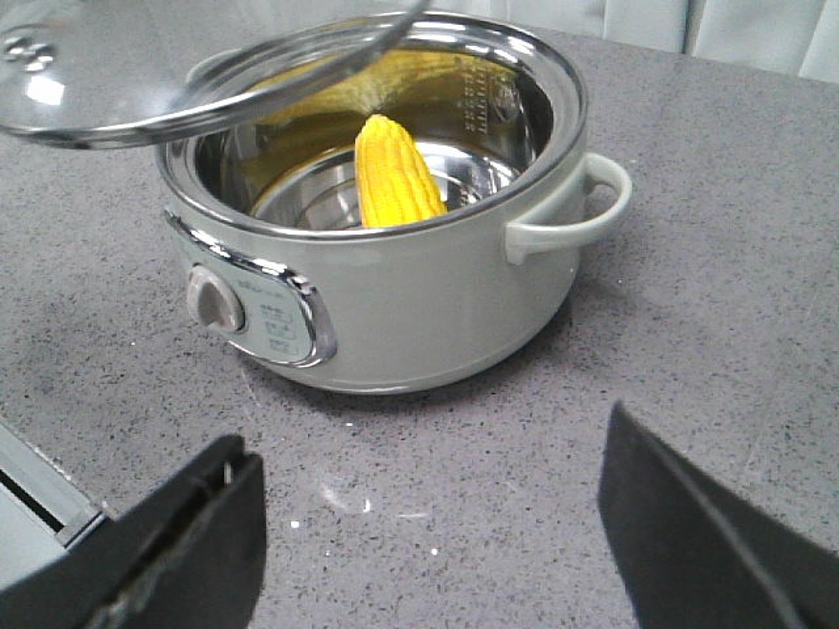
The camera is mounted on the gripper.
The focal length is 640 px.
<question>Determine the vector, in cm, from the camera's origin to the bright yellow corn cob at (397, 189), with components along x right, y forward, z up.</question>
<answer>(-1.0, 37.2, 6.3)</answer>
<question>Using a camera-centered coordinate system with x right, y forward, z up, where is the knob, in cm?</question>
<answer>(-10.3, 33.1, -0.4)</answer>
